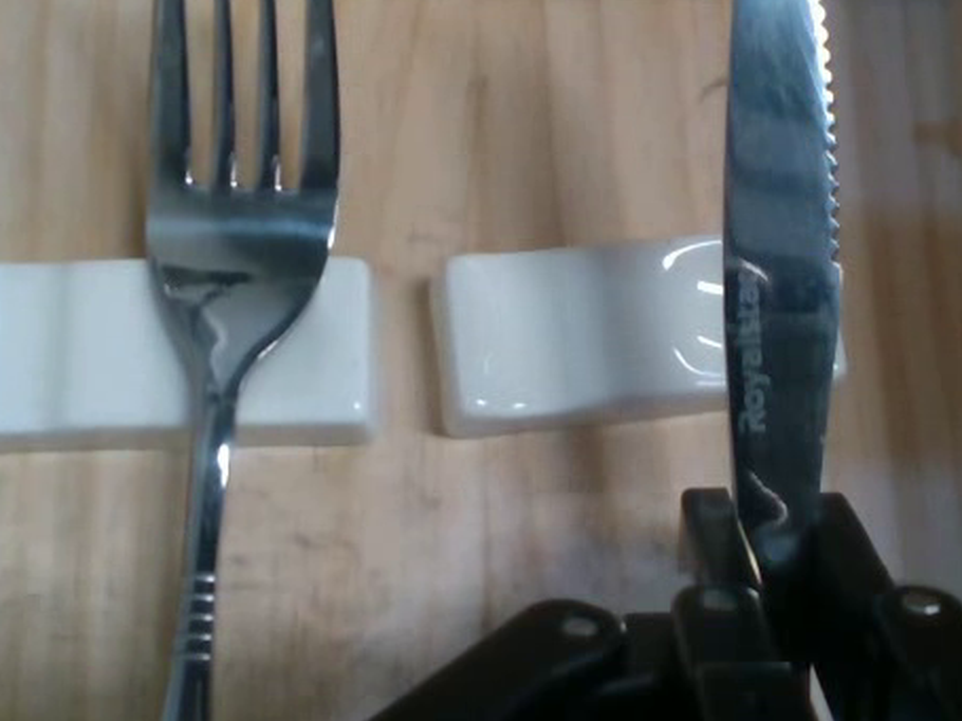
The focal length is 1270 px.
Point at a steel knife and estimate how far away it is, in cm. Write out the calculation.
Pixel: (785, 271)
Edges: (726, 196), (834, 196)
Apparent span = 834 - 726 = 108 px
True span ≈ 1.4 cm
Depth = focal length * true span / apparent span = 1270 * 1.4 / 108 = 16.5 cm
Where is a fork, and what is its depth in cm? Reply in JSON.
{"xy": [235, 254], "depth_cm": 22.2}
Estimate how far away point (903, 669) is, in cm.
12.5
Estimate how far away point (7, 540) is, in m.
0.23
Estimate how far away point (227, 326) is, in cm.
22.1
